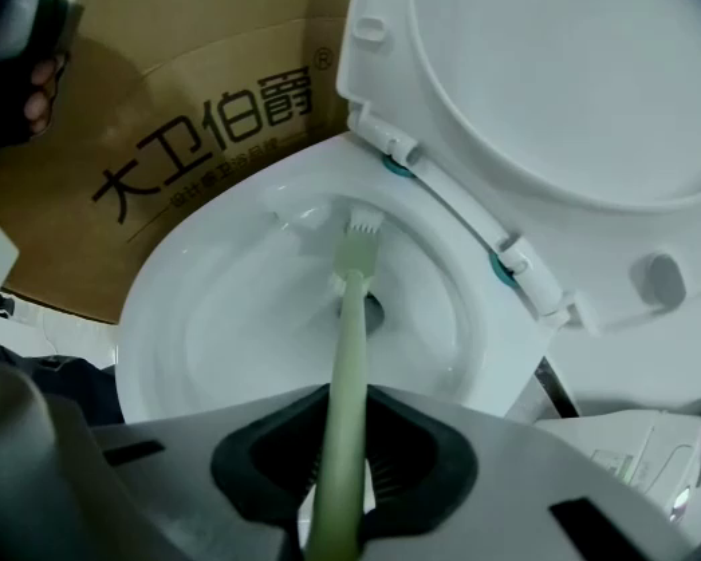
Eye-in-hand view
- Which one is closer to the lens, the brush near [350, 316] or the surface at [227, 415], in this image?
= surface at [227, 415]
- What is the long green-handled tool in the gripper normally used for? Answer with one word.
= Cleaning
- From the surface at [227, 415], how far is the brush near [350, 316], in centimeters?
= 8.6
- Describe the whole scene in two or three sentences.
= A gripper holds a pale green brush with white bristles over the bowl of a white toilet whose seat is lifted. Behind the bowl is a brown cardboard surface printed with large dark Chinese characters. A person's fingers holding something dark are partly visible at the upper left.
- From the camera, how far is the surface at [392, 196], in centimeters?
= 20.5
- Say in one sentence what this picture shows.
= A gripper is holding a light green brush inside a white toilet bowl, with brown printed cardboard behind it.
